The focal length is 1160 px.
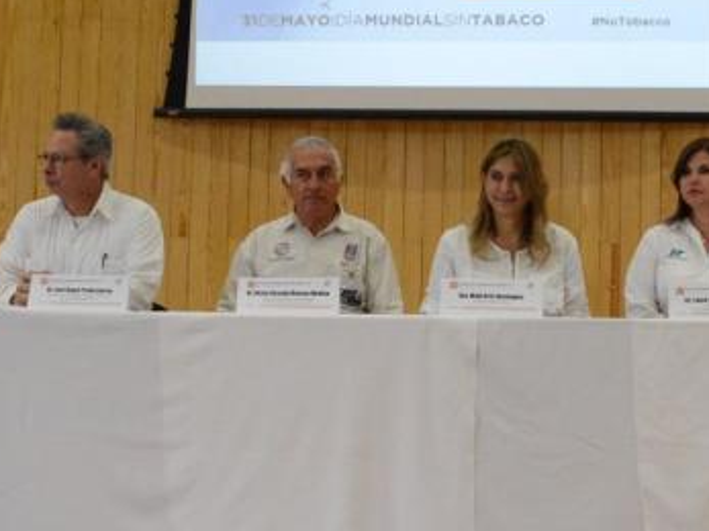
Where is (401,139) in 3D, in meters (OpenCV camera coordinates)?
(0.18, -0.47, 4.35)

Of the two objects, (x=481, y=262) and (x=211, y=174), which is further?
(x=211, y=174)

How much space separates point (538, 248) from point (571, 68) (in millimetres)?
1267

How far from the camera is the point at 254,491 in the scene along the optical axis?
248 cm

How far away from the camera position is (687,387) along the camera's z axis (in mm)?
2343

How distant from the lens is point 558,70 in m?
4.19

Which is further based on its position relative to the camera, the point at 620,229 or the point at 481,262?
the point at 620,229

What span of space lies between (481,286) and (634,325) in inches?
13.5

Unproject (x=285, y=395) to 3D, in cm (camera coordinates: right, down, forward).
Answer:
(-14, 27, 248)

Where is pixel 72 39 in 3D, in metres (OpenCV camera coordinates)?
(-1.06, -0.86, 4.57)

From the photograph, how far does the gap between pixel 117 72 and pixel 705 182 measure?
7.87ft

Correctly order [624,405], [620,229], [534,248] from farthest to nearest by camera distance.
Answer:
[620,229], [534,248], [624,405]

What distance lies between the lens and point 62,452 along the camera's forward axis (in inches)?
100

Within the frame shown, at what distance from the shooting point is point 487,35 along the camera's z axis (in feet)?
13.9

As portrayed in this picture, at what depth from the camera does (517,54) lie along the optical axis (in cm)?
422

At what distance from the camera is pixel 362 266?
335 cm

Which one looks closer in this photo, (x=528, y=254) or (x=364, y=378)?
(x=364, y=378)

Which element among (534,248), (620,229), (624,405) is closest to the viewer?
(624,405)

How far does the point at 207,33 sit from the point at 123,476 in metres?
2.32

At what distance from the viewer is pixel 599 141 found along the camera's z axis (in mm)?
4226

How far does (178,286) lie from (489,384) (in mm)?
2303

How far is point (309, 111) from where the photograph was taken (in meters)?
4.34

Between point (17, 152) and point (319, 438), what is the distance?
101 inches
